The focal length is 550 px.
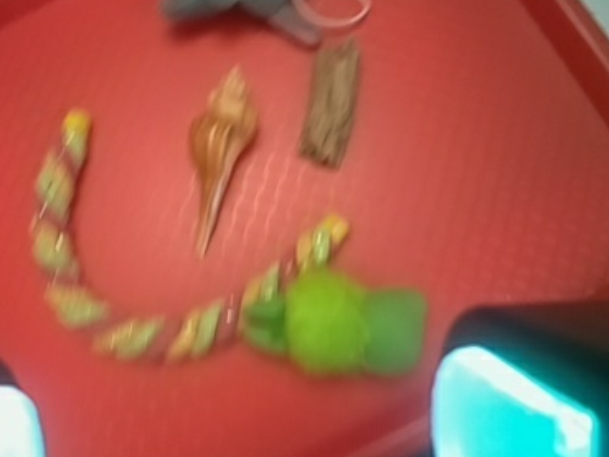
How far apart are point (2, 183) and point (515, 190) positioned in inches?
9.92

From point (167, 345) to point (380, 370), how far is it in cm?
9.4

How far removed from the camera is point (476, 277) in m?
0.257

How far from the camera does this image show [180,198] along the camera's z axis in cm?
26.0

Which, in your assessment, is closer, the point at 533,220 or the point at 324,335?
the point at 324,335

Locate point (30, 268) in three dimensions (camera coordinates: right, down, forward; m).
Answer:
(-0.133, 0.020, 0.254)

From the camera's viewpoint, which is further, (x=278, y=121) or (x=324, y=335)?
(x=278, y=121)

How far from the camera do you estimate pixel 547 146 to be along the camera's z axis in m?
0.267

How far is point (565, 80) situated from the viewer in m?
0.272

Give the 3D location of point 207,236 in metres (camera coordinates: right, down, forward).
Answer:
(-0.045, 0.004, 0.256)

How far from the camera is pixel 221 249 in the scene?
0.256 metres

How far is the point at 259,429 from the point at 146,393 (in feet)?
0.178

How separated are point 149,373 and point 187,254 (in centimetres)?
5.7

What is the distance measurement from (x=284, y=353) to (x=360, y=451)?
52mm

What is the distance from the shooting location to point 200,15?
25.9 cm

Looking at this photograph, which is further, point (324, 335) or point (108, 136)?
point (108, 136)

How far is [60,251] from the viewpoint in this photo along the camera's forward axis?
246 millimetres

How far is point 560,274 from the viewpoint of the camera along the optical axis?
0.258m

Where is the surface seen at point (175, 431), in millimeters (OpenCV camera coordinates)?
(-57, 92, 245)

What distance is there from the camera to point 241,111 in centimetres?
23.8

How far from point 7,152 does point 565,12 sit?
28.6cm
